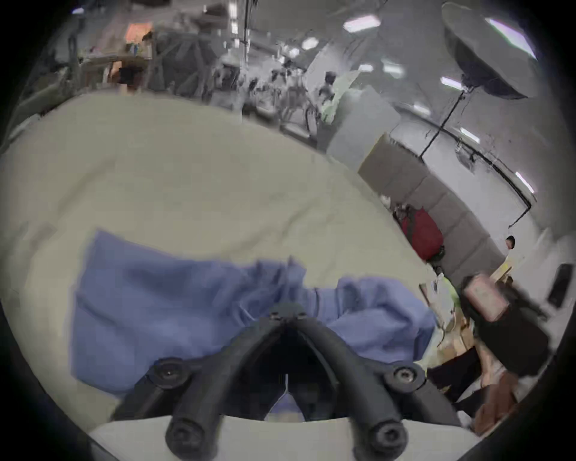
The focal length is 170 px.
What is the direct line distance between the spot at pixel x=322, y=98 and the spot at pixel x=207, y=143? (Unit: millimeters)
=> approx 2778 millimeters
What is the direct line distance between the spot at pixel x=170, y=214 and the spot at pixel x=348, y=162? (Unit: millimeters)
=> approx 3517 millimeters
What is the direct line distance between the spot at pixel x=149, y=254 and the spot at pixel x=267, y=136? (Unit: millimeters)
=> approx 709 millimeters
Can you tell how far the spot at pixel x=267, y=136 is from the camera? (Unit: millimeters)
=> Looks like 673 millimeters.
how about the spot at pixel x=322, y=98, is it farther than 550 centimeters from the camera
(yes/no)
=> No
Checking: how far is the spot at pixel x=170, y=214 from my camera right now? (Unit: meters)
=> Maybe 0.18 meters.
